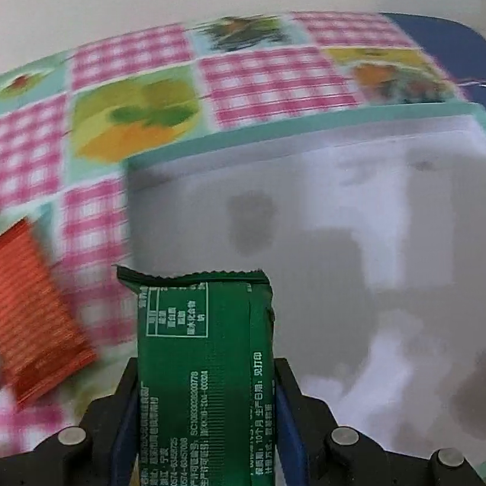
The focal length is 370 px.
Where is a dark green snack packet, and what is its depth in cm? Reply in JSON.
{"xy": [204, 329], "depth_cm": 10.4}
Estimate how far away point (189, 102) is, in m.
0.268
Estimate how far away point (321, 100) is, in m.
0.256
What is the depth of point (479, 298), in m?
0.173
